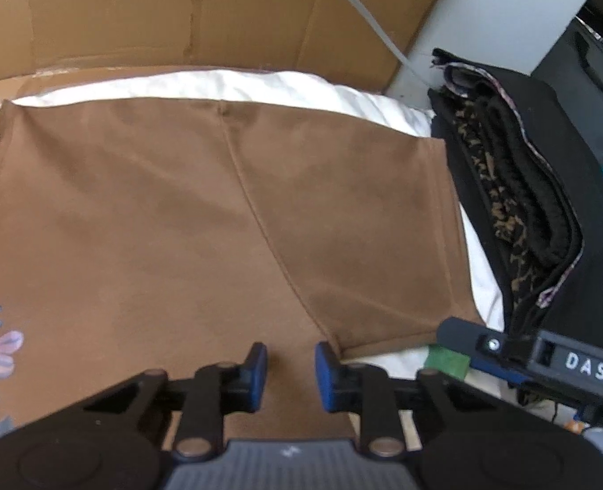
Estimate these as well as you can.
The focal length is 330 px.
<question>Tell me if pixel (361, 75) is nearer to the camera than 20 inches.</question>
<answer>yep</answer>
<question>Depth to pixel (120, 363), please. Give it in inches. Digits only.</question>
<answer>5</answer>
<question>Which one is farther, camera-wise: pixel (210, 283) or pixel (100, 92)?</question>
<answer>pixel (100, 92)</answer>
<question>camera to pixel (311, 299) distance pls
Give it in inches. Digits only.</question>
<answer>7</answer>
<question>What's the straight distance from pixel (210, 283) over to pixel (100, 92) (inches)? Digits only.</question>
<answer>8</answer>
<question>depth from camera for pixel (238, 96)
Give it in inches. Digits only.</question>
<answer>10</answer>
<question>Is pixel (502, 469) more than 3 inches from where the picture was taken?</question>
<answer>nope</answer>
